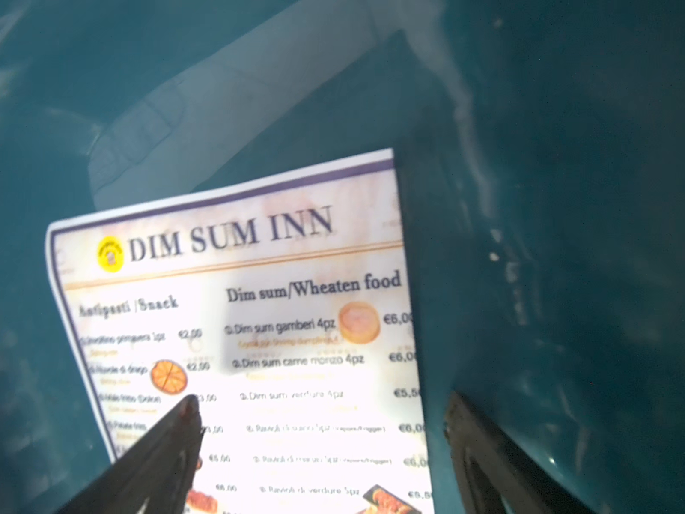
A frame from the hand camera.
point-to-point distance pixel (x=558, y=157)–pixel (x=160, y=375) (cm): 14.8
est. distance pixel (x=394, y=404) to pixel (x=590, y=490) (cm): 6.3
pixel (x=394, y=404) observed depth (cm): 9.9
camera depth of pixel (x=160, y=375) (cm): 10.9
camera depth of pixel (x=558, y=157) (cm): 8.0
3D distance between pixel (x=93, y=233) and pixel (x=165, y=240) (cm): 2.9
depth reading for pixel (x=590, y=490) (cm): 9.7
